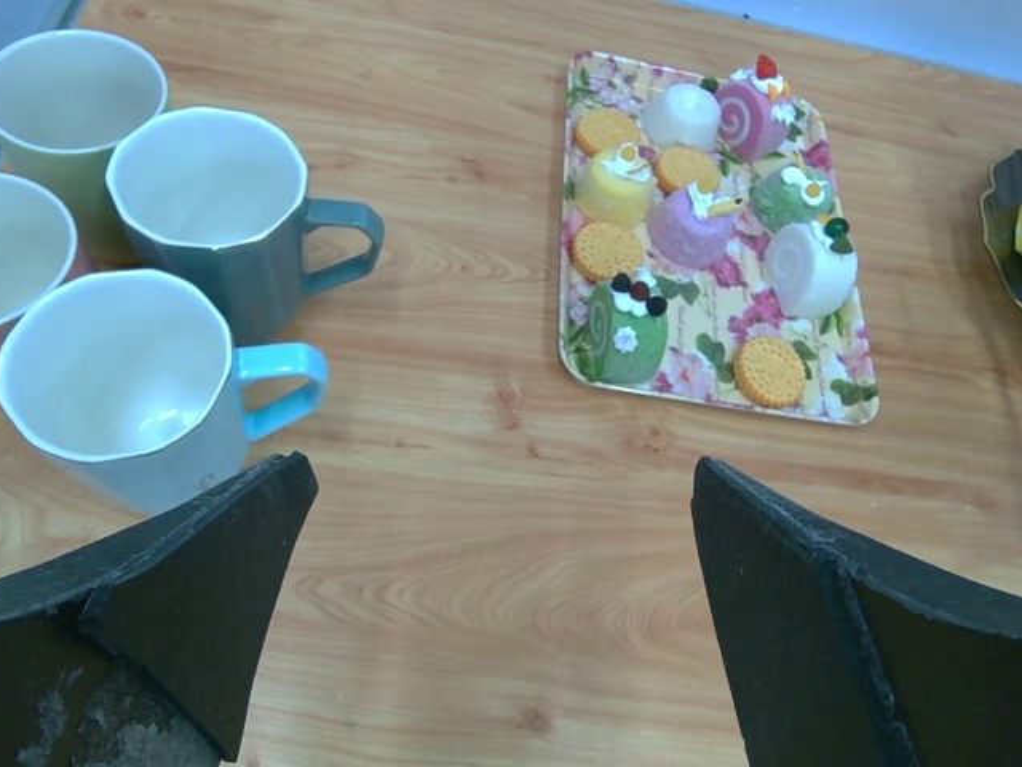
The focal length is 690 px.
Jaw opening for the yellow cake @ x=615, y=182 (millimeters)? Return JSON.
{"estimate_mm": 51}
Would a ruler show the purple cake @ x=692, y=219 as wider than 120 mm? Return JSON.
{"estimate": false}
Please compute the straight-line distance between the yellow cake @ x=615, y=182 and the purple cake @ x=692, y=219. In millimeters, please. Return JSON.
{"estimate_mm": 56}
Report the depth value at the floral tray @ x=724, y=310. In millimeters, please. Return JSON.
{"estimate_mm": 464}
